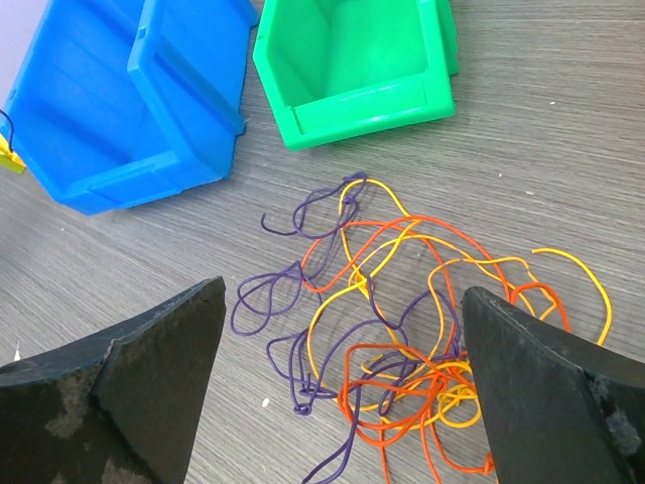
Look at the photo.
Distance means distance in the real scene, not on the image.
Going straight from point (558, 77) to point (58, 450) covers 12 inches.
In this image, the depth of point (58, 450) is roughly 3 inches.
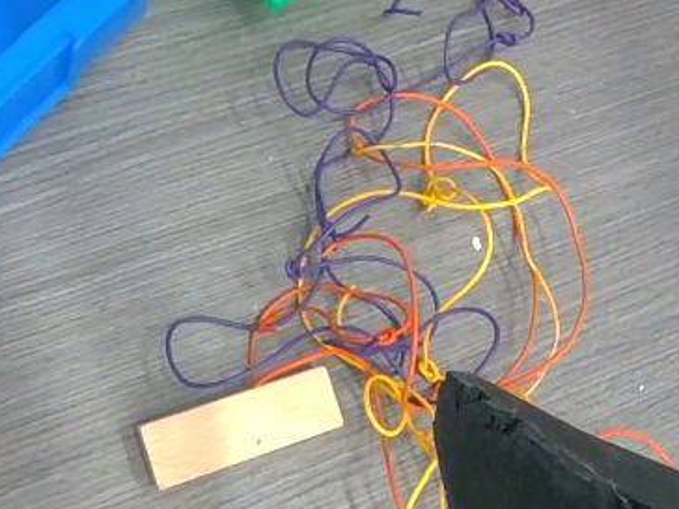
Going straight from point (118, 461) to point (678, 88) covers 12 inches.
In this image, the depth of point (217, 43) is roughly 13 inches.
